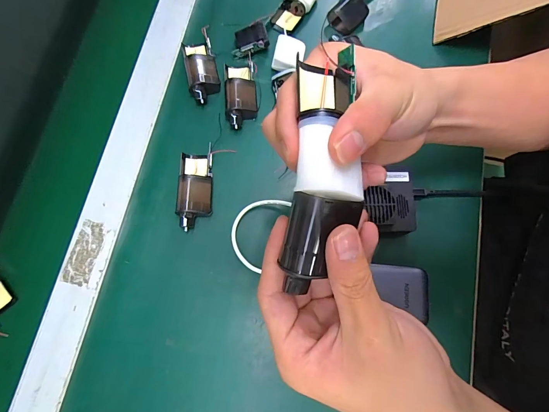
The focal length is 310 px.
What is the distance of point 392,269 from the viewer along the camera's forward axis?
0.292 meters

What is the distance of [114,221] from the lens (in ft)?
1.156

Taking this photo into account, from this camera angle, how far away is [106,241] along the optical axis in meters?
0.346

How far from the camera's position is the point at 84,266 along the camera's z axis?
33.9 cm

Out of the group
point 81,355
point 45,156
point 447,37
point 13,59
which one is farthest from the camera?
point 45,156

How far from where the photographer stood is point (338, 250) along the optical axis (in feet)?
0.470

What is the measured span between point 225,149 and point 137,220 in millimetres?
129

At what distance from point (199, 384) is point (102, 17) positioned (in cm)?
60.0

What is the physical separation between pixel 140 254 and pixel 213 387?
15.9 cm

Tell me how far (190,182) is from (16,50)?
51.4 cm

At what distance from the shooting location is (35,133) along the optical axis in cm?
64.9

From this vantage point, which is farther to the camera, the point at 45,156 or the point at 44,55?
the point at 45,156

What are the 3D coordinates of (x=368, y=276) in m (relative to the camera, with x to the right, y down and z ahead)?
(0.044, 0.033, 0.147)

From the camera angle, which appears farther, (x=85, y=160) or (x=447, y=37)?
(x=85, y=160)

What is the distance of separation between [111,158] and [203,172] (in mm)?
113

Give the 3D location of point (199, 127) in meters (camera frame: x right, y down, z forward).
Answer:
(-0.091, -0.095, 0.376)

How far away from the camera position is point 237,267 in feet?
1.100

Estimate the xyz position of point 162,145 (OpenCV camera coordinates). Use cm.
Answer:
(-13.5, -7.3, 37.3)

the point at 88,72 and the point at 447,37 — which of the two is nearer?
the point at 447,37

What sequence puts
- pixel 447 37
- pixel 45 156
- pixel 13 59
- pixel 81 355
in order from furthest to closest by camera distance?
pixel 45 156, pixel 13 59, pixel 447 37, pixel 81 355

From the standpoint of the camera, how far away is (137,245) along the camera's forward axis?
0.344 metres

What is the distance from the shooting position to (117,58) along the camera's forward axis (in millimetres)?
601

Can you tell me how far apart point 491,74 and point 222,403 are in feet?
1.228
